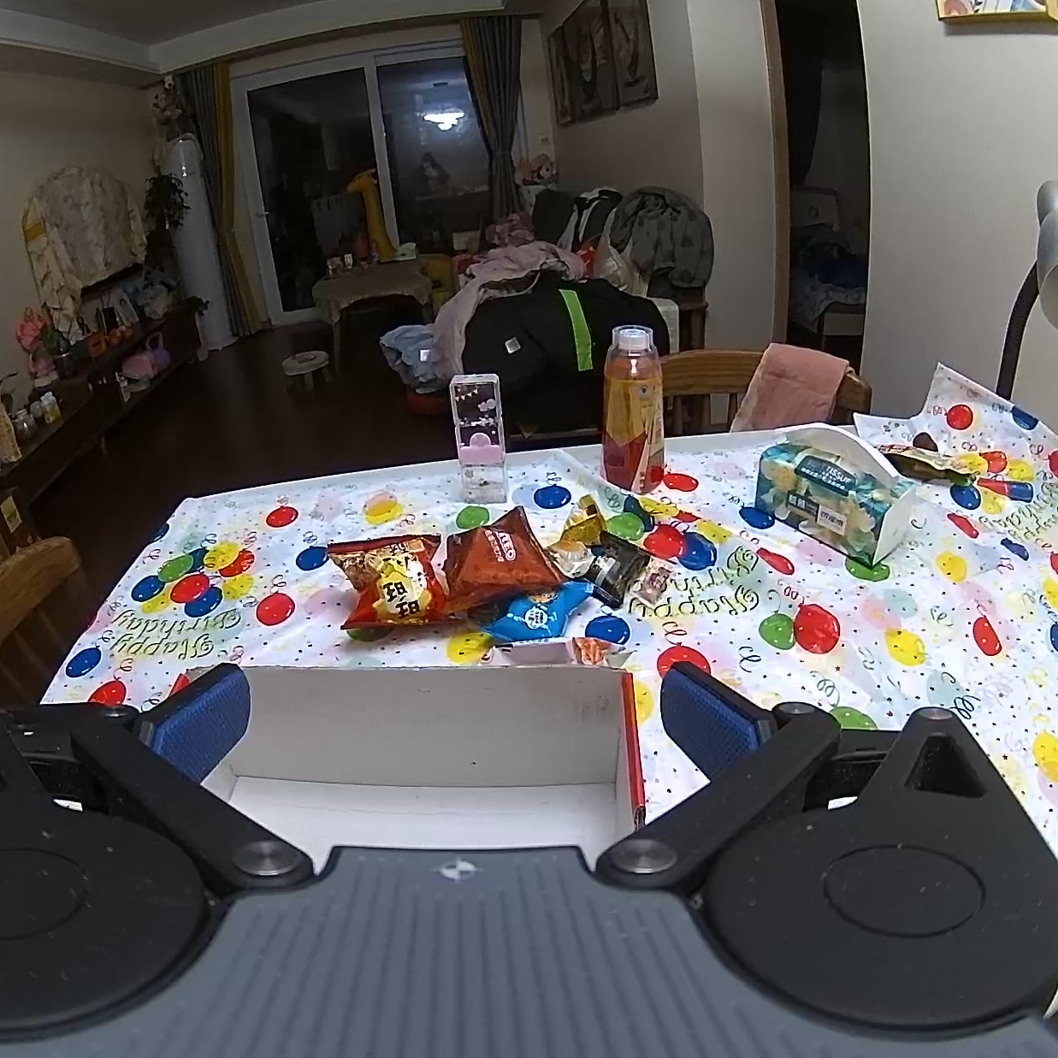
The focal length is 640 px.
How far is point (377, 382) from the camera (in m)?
3.367
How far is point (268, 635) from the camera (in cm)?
57.5
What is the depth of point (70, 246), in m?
3.022
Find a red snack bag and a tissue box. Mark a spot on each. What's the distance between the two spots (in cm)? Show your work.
Red snack bag: at (493, 561), depth ≈ 53.0 cm
Tissue box: at (821, 481), depth ≈ 56.3 cm
Difference in the image plane ≈ 34.0 cm
Depth difference = 56.3 - 53.0 = 3.3 cm
Distance = sqrt(difference in the image plane^2 + depth difference^2) = sqrt(34.0^2 + 3.3^2) = 34.2 cm
